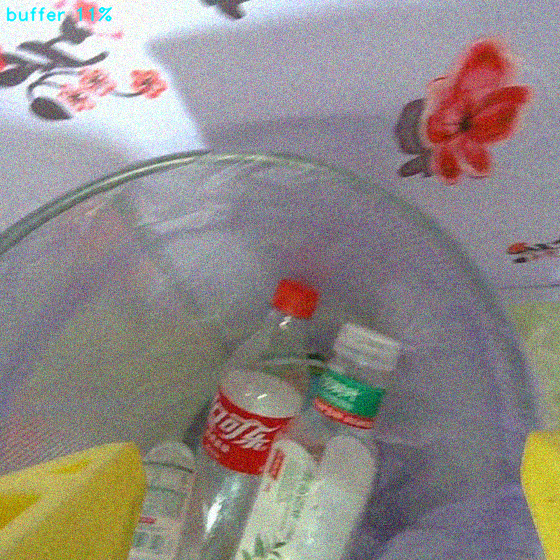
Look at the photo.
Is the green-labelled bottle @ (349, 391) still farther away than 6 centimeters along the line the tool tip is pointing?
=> Yes
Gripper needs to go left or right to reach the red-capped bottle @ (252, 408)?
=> Left
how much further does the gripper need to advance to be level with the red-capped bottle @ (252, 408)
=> 16.1 centimeters
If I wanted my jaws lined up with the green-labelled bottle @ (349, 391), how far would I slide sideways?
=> Right: 1.4 centimeters
